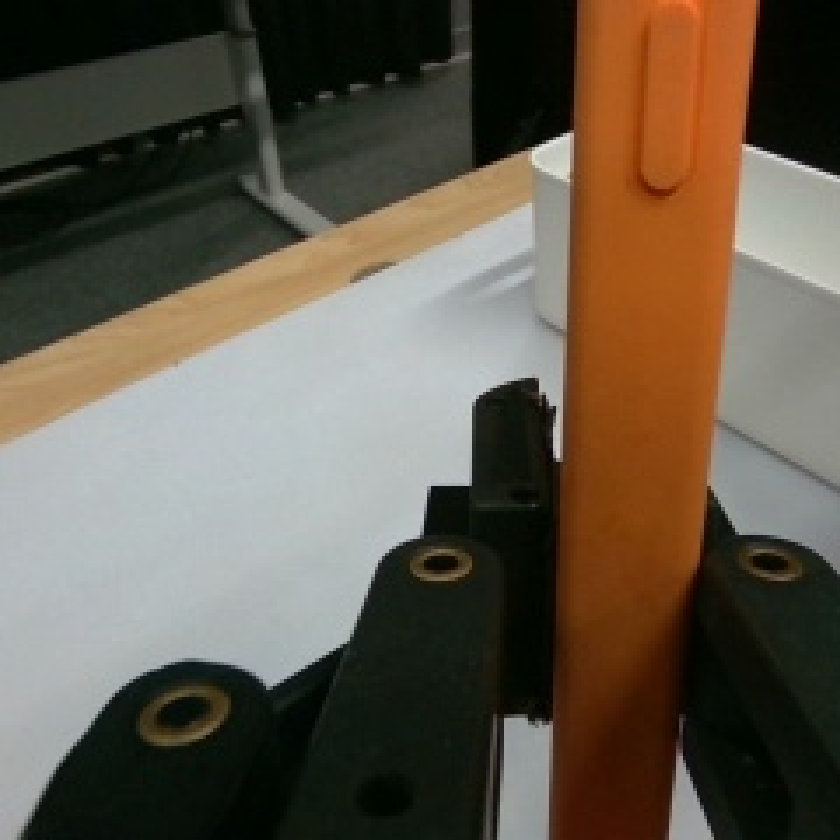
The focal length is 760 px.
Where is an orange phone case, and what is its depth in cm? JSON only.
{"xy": [663, 47], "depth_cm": 6.1}
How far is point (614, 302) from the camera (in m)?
0.067
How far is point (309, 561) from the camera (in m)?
0.307
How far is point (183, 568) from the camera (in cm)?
30.4
